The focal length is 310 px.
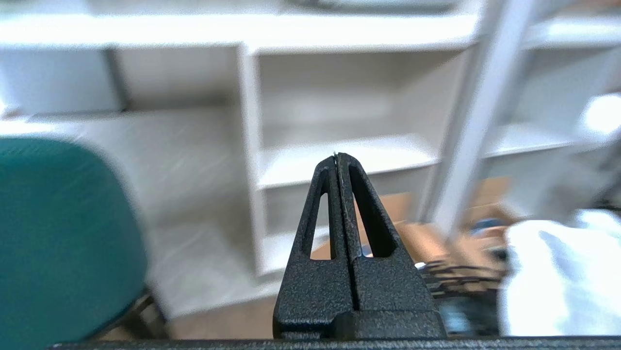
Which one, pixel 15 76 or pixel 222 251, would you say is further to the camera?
pixel 15 76

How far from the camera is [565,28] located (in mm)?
799

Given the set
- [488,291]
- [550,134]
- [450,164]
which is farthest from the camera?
[550,134]

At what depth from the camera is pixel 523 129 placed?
1.152 metres

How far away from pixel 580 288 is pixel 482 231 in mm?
578

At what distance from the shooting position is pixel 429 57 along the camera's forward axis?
3.003ft

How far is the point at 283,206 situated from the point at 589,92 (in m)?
1.145

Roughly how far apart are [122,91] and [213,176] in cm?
117.7

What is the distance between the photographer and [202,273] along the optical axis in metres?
1.103

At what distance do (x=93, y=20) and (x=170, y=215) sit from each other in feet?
3.150

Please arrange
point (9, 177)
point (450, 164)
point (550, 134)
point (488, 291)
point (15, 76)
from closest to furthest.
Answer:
point (9, 177)
point (488, 291)
point (450, 164)
point (550, 134)
point (15, 76)

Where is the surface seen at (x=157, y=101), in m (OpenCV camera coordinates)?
(-1.142, -0.550, 2.298)

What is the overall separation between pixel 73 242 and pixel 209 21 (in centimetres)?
43.8

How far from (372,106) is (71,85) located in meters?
2.050

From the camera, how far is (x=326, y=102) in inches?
42.82

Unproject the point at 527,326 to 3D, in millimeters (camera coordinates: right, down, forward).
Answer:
(357, 248, 498)

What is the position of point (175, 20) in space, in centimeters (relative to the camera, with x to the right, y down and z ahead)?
(-23.9, -27.7, 54.6)

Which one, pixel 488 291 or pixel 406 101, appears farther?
pixel 406 101

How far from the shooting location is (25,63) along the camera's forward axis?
190.1cm

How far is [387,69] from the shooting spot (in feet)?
3.519

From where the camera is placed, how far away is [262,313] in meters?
0.988

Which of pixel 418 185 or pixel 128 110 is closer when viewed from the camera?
pixel 418 185

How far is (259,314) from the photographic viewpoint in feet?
3.222
